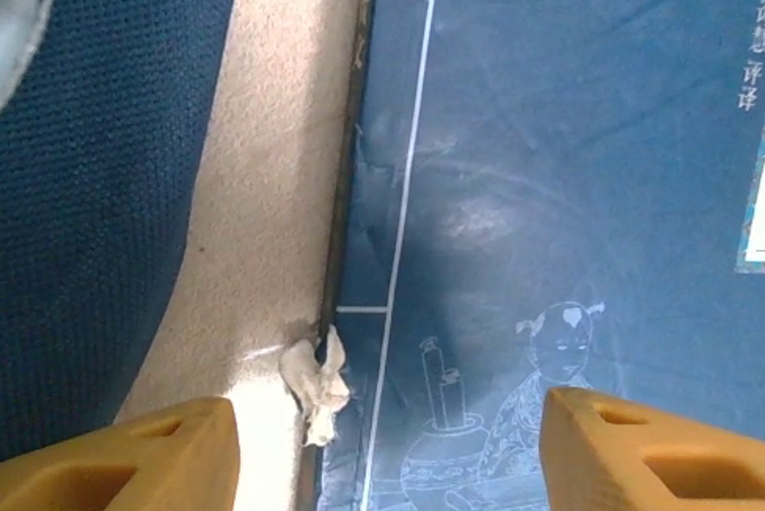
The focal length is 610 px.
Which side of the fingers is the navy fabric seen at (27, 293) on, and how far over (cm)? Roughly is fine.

5 centimeters to the left.

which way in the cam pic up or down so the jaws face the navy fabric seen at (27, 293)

Up.

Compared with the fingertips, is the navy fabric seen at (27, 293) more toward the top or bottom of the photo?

Top.

